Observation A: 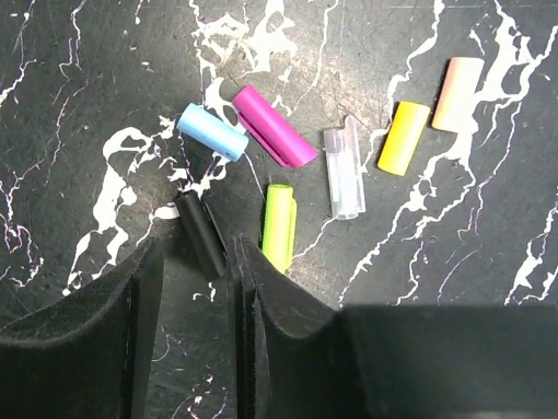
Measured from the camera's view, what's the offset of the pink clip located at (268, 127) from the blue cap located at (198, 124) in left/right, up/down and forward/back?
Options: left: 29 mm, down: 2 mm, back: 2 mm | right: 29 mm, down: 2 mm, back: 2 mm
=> right: 29 mm, down: 2 mm, back: 2 mm
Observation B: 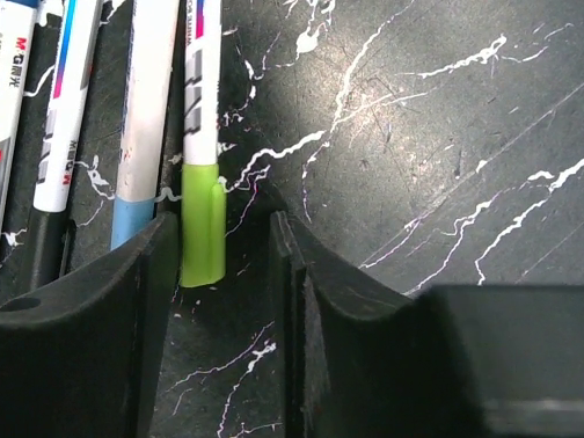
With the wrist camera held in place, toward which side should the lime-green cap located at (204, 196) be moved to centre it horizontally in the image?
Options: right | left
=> right
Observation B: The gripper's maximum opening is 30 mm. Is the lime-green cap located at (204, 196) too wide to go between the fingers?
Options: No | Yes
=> No
